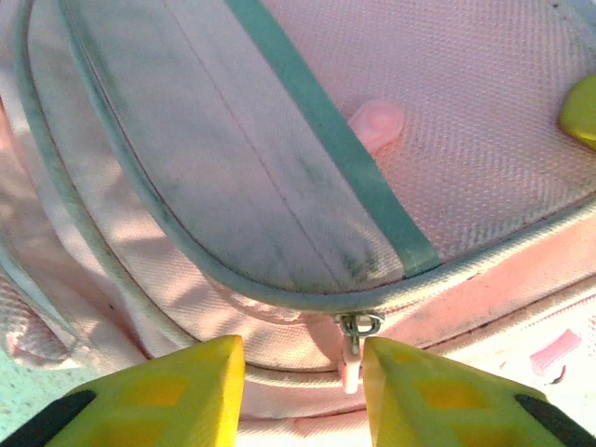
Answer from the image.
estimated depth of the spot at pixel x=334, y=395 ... 5.3 inches
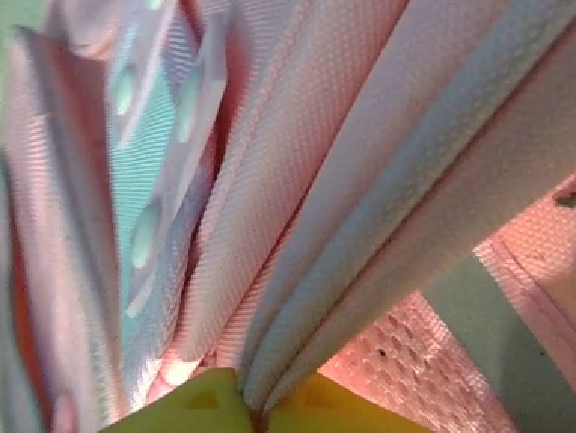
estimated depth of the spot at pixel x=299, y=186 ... 3.4 inches
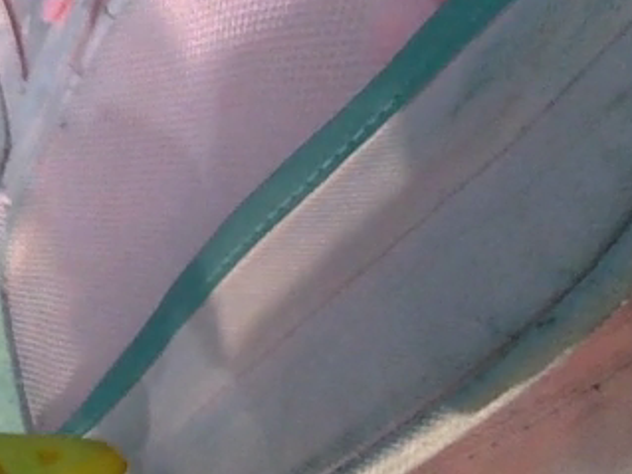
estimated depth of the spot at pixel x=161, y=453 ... 6.7 inches
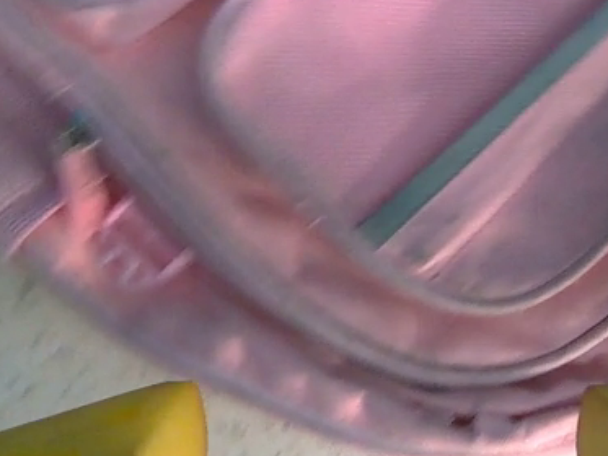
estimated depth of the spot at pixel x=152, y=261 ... 8.7 inches
